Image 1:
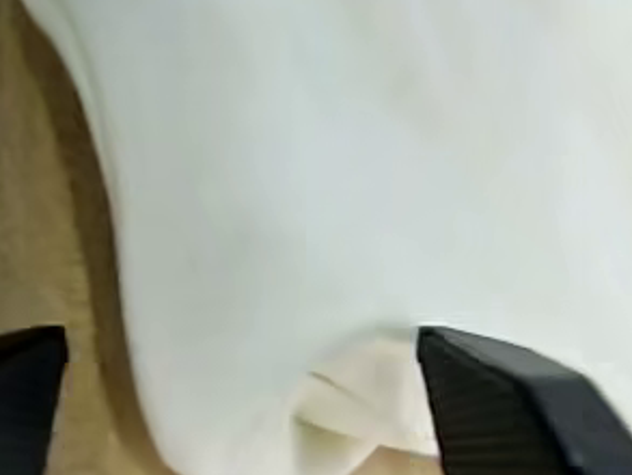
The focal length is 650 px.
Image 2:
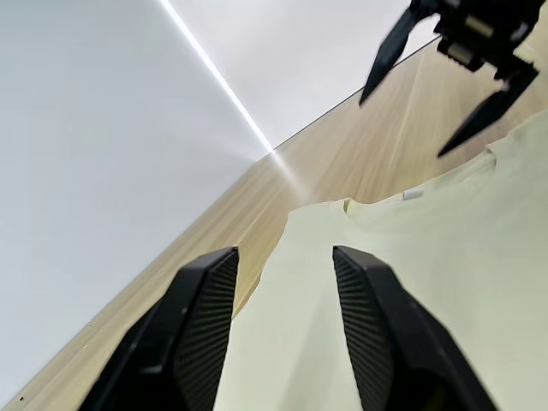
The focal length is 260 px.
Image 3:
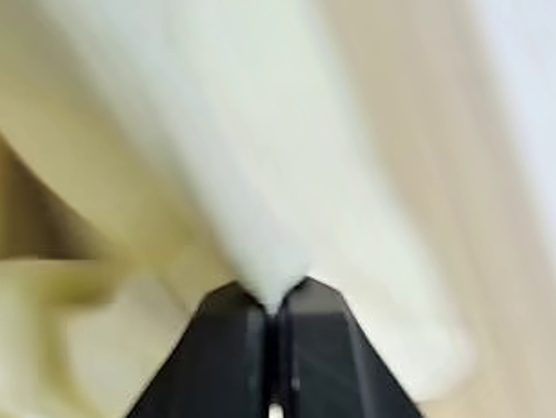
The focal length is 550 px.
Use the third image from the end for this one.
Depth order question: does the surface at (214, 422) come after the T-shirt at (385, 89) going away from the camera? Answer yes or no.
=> No
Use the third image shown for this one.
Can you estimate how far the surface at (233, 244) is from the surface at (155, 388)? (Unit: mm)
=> 26
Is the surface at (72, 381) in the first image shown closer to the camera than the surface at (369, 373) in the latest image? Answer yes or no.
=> No
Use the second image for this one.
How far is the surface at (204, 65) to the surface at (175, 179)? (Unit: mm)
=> 442
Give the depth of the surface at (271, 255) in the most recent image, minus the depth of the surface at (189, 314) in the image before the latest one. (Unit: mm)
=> 22
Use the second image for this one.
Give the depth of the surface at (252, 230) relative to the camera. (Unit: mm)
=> 455
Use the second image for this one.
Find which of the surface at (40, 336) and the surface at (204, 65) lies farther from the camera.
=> surface at (204, 65)
